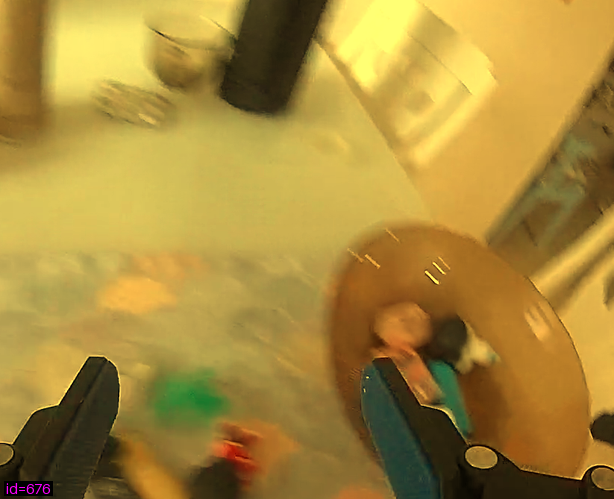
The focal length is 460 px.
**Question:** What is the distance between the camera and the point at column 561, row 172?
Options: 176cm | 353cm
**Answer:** 176cm

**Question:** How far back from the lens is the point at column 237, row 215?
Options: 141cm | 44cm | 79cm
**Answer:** 44cm

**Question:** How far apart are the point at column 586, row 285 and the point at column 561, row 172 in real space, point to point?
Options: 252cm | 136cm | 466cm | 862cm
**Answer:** 136cm

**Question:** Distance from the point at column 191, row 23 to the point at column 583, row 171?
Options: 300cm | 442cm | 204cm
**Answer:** 204cm

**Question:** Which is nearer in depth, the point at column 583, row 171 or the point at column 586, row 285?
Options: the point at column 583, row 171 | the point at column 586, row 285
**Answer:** the point at column 586, row 285

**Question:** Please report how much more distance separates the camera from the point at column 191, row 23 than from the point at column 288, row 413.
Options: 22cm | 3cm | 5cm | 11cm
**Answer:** 22cm

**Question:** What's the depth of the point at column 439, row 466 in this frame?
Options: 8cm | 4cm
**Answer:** 8cm

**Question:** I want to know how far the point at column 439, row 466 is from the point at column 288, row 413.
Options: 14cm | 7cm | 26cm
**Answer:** 26cm

